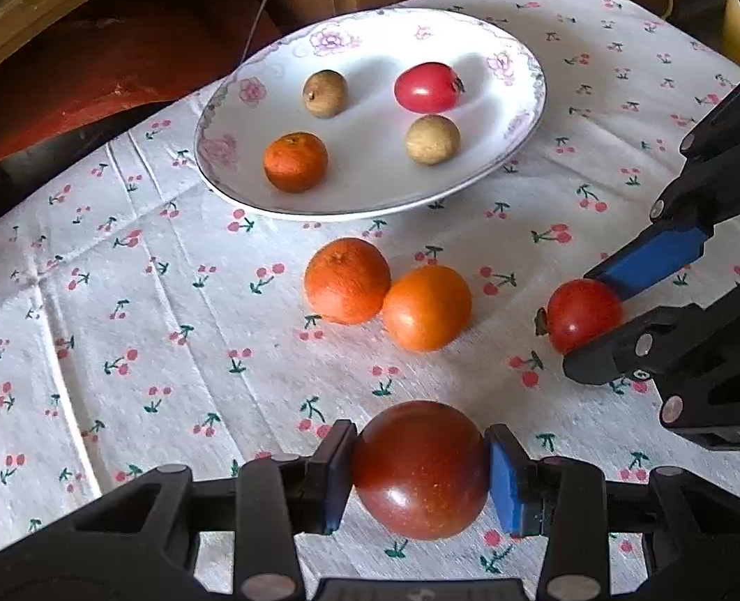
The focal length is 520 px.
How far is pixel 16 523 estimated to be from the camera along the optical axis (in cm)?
17.8

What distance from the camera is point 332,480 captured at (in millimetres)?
112

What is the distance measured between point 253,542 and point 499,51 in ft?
0.90

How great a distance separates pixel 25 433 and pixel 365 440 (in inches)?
7.12

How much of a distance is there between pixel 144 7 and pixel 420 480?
0.41 m

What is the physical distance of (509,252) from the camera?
0.22m

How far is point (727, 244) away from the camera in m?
0.20

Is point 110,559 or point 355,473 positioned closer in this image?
point 110,559

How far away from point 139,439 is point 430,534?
0.429 feet

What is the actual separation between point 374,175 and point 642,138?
0.476ft

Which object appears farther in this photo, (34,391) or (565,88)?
(565,88)

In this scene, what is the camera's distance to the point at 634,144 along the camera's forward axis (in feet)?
0.79

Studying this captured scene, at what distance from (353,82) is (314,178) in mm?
92

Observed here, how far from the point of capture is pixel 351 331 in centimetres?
21.1

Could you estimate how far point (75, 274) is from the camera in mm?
257

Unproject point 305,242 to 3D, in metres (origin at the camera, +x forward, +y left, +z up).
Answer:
(0.243, 0.031, 0.027)

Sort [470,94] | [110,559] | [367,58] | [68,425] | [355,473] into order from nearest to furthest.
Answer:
[110,559]
[355,473]
[68,425]
[470,94]
[367,58]

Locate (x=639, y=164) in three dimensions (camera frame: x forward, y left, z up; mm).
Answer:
(232, -135, 70)

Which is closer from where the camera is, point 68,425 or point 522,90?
point 68,425

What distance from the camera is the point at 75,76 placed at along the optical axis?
0.30 m

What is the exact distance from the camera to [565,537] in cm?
6.9

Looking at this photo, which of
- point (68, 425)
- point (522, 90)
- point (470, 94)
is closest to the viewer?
point (68, 425)

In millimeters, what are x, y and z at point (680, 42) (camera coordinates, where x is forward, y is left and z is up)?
(283, -212, 184)
